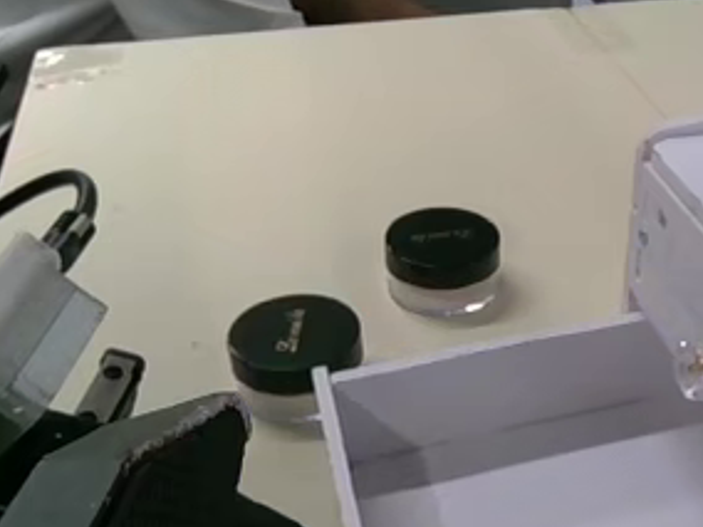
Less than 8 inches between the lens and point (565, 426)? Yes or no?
No
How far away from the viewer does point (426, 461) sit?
Approximately 13.4 inches
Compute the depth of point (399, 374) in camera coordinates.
Approximately 12.6 inches
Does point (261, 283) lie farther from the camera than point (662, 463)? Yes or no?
Yes
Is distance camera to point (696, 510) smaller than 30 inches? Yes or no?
Yes
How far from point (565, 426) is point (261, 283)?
Approximately 6.8 inches
